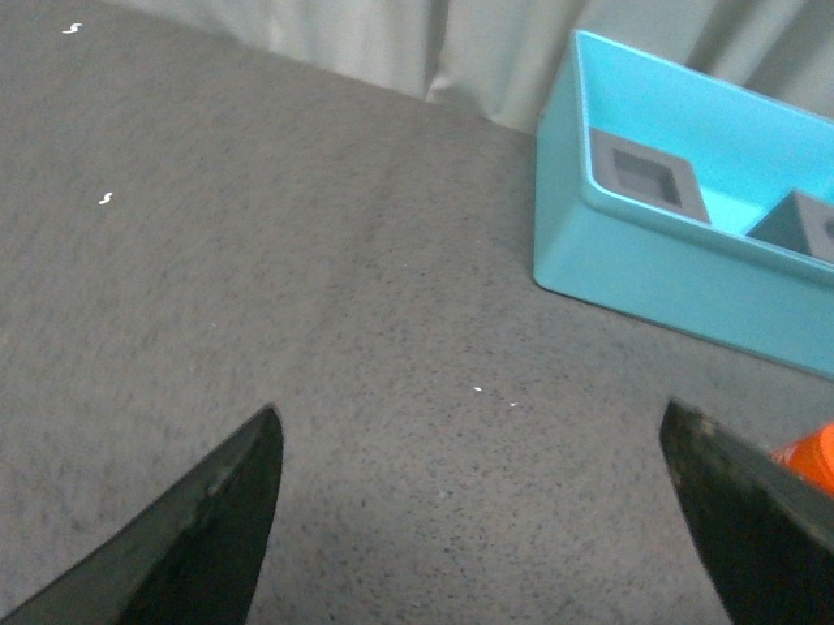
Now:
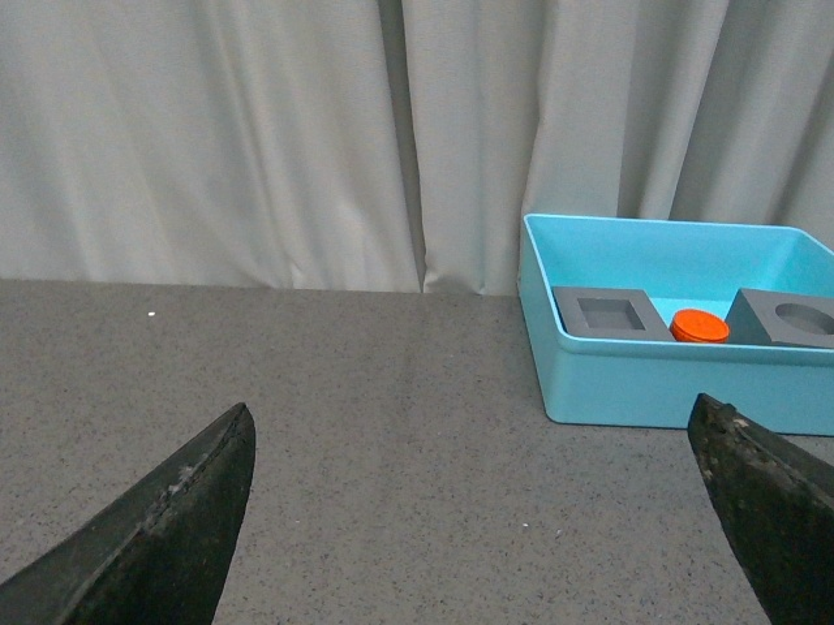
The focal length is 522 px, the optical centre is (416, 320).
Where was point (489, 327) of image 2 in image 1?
[491, 161]
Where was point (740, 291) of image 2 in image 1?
[793, 191]
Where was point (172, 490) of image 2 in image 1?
on the gripper
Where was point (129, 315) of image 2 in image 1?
[43, 20]
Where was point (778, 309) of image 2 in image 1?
[827, 225]
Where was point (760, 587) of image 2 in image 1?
on the gripper
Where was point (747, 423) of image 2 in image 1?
on the gripper
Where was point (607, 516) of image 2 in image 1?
[569, 400]
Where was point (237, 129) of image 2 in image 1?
out of view
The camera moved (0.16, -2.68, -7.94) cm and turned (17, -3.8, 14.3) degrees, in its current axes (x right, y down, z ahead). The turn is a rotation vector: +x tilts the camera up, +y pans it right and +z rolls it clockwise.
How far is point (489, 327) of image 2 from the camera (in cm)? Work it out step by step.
Same point in image 1: (491, 161)
Lens distortion: small
Corrected for the turn = (491, 161) rotated by (-17, 3.8, -14.3) degrees = (501, 301)
Shift in y = 301 - 327 = -26 px
Pixels from centre = 301 - 320 = -19 px
Depth = (focal length * move down - pixels from centre * move ahead) / shift = (522 * (-2.68) - (-19) * (-7.94)) / (-26) = (-1398.96 - 150.86) / (-26) = -1549.82 / (-26) = 59.6 cm
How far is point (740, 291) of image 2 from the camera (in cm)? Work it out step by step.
Same point in image 1: (793, 191)
Lens distortion: small
Corrected for the turn = (793, 191) rotated by (-17, 3.8, -14.3) degrees = (800, 252)
Shift in x = 800 - 740 = 60 px
Pixels from centre = 800 - 416 = 384 px
Depth = (focal length * move right - pixels from centre * move ahead) / shift = (522 * 0.16 - 384 * (-7.94)) / 60 = (83.52 - (-3048.96)) / 60 = 3132.48 / 60 = 52.2 cm
